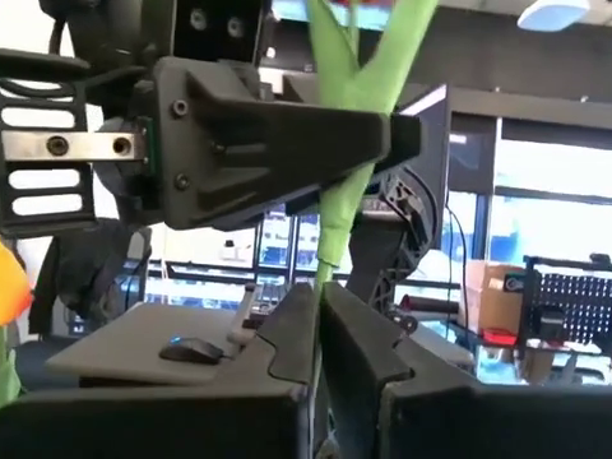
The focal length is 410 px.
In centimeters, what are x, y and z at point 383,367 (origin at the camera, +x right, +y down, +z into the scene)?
(1.2, 2.2, 6.5)

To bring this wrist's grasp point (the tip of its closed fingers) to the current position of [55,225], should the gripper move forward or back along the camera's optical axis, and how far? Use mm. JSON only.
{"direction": "forward", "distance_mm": 23}

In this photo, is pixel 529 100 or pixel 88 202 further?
pixel 529 100

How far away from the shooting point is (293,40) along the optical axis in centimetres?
347.4

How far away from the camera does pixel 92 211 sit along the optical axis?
141 millimetres

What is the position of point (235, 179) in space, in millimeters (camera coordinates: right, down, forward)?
(-23, -16, 134)

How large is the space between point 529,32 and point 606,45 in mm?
649

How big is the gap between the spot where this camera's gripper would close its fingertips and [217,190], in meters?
0.054

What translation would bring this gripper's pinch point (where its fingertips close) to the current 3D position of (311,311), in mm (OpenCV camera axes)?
(-4, -2, -23)

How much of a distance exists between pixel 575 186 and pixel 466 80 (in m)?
1.268

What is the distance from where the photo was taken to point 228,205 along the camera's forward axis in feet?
0.441

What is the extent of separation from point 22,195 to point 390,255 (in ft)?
1.212

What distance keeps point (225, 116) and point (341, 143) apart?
4.1cm

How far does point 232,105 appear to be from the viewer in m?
0.127

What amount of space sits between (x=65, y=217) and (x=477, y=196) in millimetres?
3675

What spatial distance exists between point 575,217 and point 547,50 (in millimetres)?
1408

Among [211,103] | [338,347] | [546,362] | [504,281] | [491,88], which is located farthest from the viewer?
[491,88]

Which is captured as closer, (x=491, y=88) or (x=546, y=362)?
(x=546, y=362)

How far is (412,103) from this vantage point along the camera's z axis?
0.910m

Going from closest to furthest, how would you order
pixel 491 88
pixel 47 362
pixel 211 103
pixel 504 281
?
pixel 211 103
pixel 47 362
pixel 504 281
pixel 491 88

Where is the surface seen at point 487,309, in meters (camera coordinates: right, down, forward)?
(0.865, 0.381, 2.019)

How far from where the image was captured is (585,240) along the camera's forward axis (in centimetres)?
352.5

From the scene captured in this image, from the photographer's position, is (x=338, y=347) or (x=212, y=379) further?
(x=212, y=379)

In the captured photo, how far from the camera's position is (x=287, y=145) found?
12.1 centimetres

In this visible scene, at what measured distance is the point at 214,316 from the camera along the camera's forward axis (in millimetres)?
1128

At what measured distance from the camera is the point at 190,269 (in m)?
2.876

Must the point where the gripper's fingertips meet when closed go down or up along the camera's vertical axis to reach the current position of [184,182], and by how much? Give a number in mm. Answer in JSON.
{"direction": "up", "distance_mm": 34}
